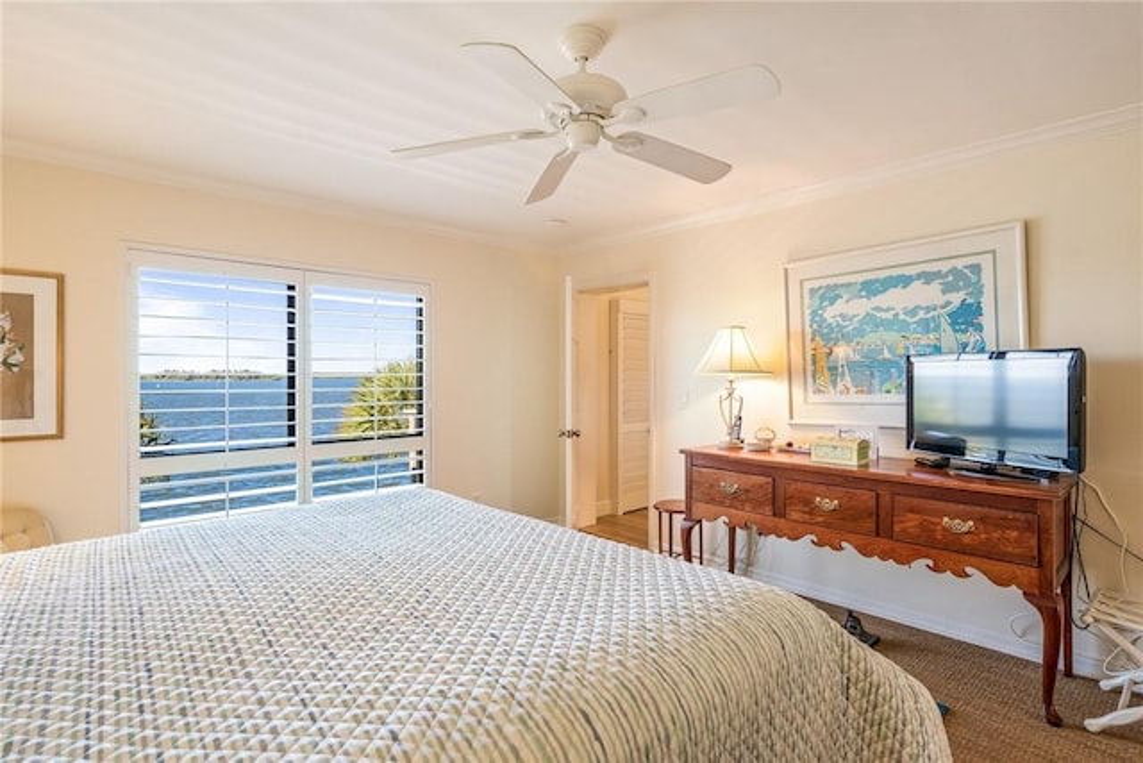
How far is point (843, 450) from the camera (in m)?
2.770
